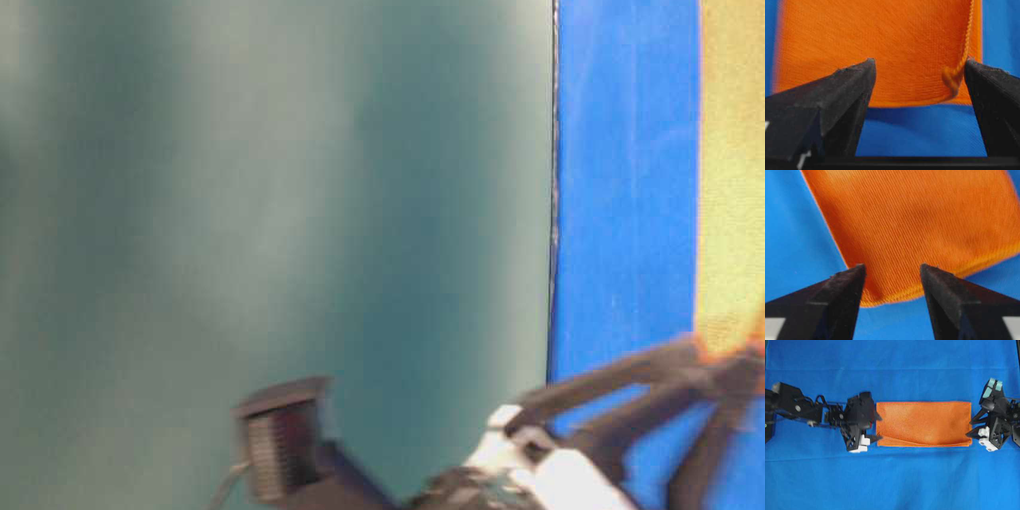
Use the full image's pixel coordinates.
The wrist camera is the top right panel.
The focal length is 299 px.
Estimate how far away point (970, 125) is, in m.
0.20
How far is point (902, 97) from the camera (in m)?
0.20
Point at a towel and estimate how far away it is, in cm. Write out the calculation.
Location: (881, 15)
Opposite edges: (780, 26), (981, 26)
Span in pixels = 981 - 780 = 201 px
Real span: about 14.3 cm
Distance = focal length * real span / span in pixels = 299 * 14.3 / 201 = 21.3 cm
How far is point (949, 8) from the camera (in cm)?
21.1
